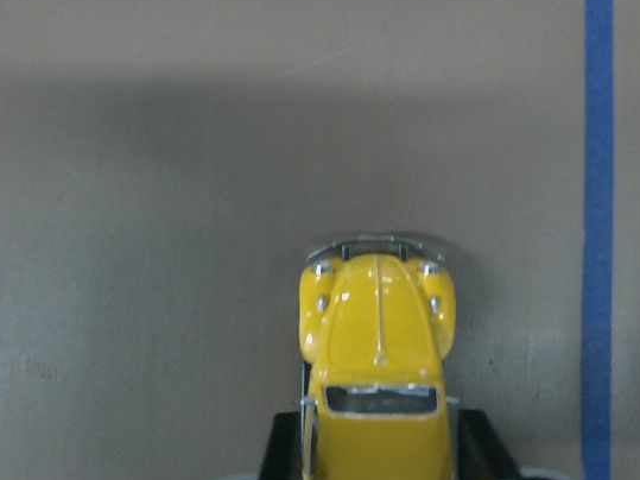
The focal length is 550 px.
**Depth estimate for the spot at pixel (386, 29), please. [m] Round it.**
0.19 m

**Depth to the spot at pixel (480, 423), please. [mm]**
146 mm

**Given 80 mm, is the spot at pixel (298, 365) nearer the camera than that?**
No

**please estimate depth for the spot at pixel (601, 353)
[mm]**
183 mm

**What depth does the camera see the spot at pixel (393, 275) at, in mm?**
161 mm

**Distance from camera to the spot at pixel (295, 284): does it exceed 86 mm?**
Yes

